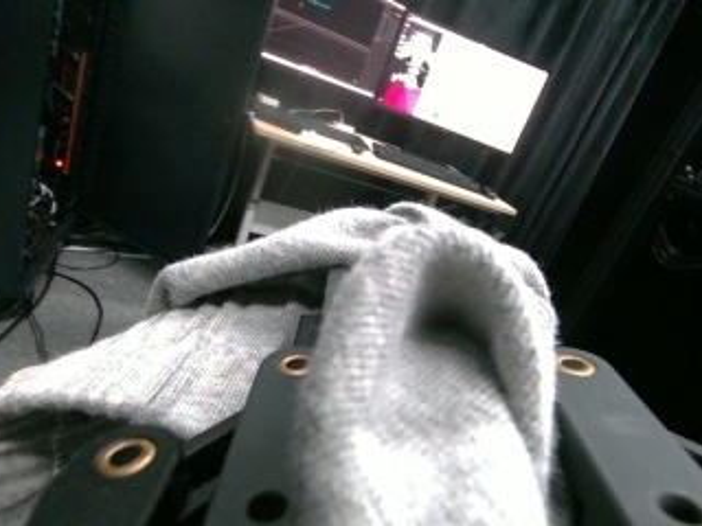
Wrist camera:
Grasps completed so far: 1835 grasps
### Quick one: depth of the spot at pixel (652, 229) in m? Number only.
1.48

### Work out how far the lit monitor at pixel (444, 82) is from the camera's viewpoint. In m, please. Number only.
1.79

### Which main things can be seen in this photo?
Knitted fabric, monitors, desk, keyboard, curtain, cables

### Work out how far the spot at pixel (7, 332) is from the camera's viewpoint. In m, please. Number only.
1.30

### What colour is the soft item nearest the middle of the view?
Light grey

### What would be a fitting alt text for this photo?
A knitted garment bunched up close to the camera, with a computer desk behind it.

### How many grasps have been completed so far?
1835 grasps

